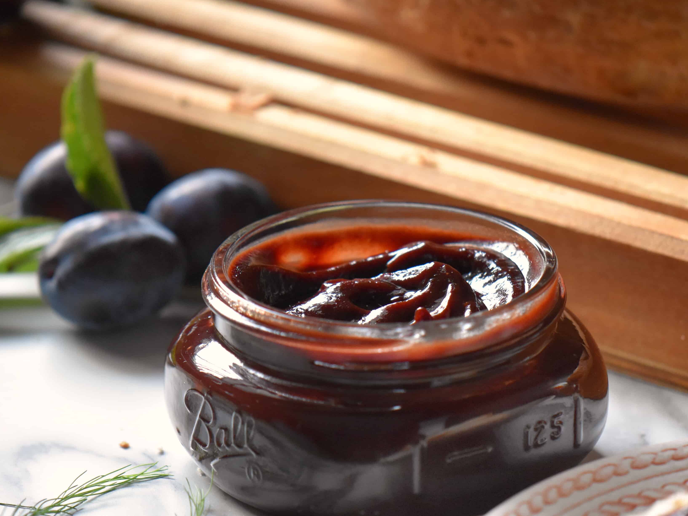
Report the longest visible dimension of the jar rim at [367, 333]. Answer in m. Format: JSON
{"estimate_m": 0.066}

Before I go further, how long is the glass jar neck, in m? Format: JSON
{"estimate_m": 0.065}

